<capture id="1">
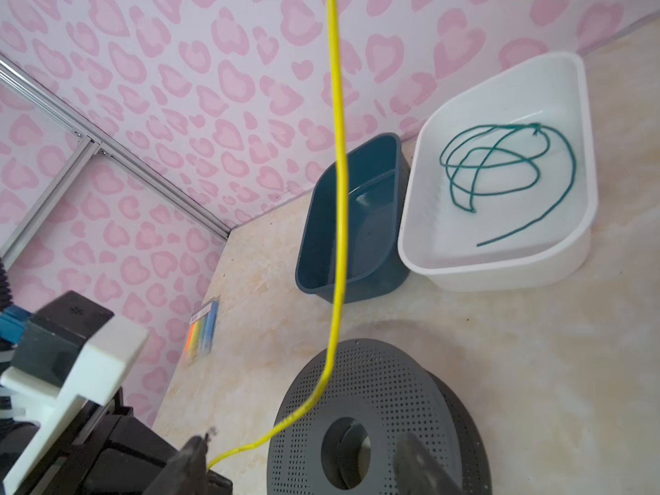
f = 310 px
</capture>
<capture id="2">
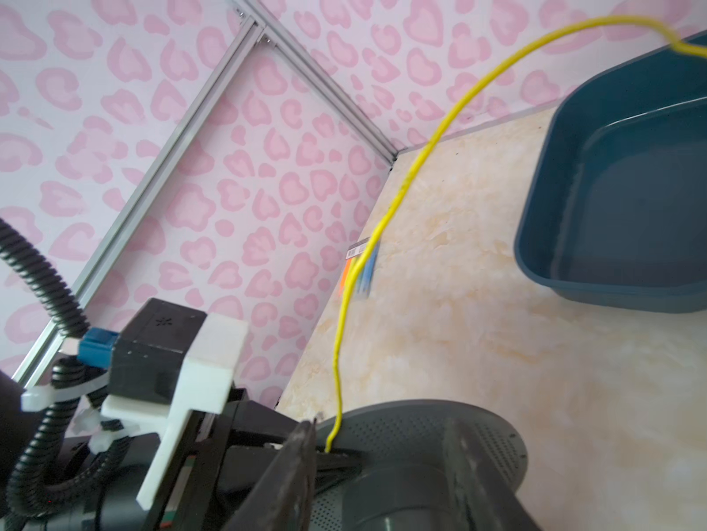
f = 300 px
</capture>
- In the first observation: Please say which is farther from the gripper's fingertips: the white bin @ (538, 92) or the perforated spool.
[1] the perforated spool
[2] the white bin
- 2
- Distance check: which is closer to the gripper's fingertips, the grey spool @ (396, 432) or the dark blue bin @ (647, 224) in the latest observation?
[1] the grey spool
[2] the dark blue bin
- 1
